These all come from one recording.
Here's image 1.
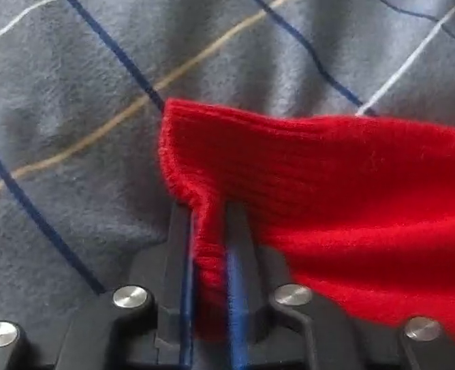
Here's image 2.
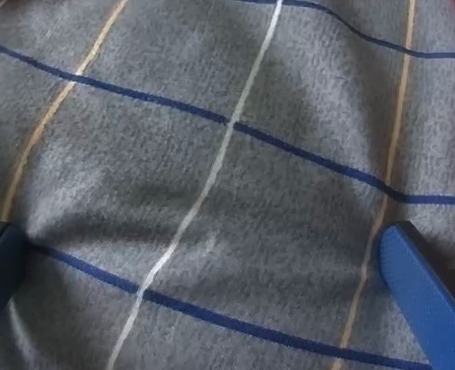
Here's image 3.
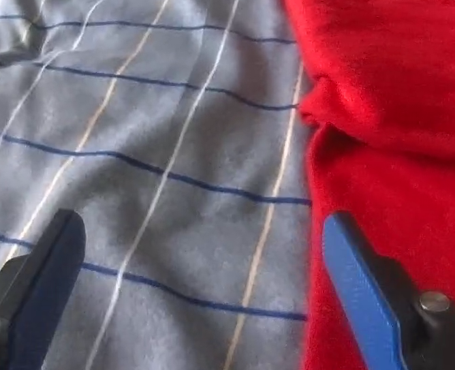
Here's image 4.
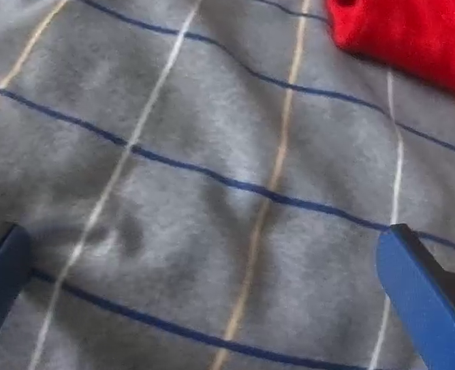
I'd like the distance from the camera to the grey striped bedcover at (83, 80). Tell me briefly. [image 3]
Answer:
I'd say 21.2 centimetres.
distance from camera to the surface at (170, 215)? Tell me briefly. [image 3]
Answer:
16.8 centimetres.
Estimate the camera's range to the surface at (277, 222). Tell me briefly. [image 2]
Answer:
It's 9.7 centimetres away.
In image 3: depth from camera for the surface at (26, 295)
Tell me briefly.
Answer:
Maybe 7.7 centimetres.
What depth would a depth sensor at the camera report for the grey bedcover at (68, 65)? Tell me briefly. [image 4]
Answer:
About 13.1 centimetres.
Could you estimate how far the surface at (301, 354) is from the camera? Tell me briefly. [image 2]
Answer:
About 8.6 centimetres from the camera.
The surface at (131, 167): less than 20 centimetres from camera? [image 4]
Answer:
yes
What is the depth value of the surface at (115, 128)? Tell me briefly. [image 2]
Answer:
Roughly 10.5 centimetres.
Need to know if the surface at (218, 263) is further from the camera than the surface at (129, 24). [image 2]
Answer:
no
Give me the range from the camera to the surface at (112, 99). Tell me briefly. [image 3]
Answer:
Looks like 20.2 centimetres.
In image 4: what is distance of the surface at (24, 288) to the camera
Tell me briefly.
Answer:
Approximately 10.0 centimetres.
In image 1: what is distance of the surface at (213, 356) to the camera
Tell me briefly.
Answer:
9.5 centimetres.
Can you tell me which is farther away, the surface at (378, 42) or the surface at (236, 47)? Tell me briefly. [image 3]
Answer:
The more distant is the surface at (236, 47).
